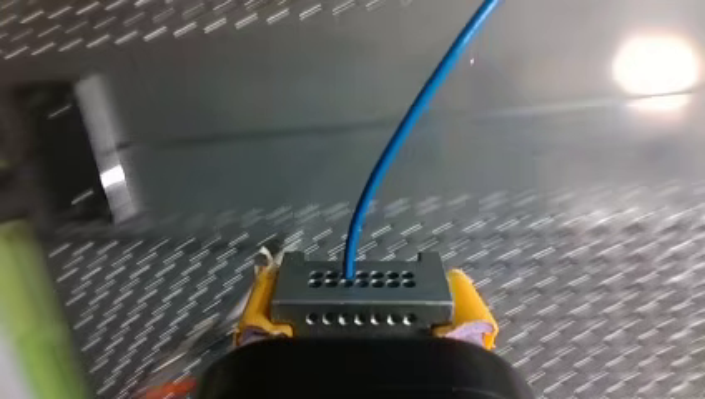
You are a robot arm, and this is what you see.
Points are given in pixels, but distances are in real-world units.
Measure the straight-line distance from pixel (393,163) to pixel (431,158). 2.4 centimeters
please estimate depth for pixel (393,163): 31.3 centimeters
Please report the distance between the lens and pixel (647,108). 28.3 centimeters
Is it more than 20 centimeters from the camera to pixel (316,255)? yes
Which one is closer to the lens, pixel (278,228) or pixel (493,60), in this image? pixel (493,60)
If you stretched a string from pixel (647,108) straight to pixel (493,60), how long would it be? 9.0 centimeters
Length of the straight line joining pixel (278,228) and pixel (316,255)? 3.2 centimeters
